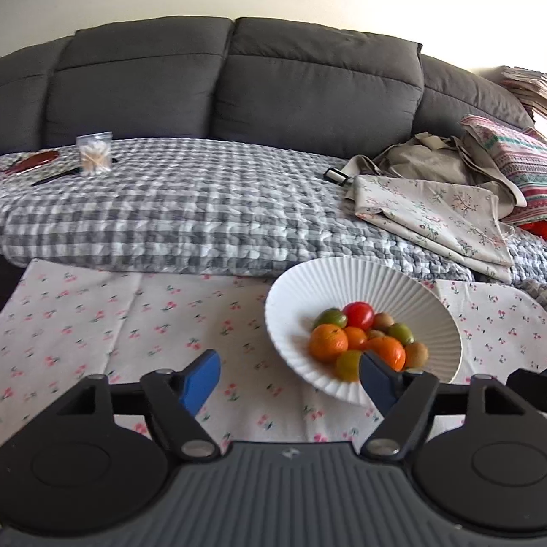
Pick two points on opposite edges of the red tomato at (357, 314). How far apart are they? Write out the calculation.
True span: about 3.4 cm
Edge pixels: (343, 311), (373, 318)
Apparent span = sqrt((373 - 343)^2 + (318 - 311)^2) = 31 px
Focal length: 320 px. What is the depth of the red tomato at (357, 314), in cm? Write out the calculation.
Distance from the camera = focal length * true span / apparent span = 320 * 3.4 / 31 = 35.1 cm
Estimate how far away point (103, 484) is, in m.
0.044
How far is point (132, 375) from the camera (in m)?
0.265
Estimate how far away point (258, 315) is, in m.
0.354
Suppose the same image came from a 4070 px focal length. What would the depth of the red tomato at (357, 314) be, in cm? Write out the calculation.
Distance from the camera = focal length * true span / apparent span = 4070 * 3.4 / 31 = 446.4 cm
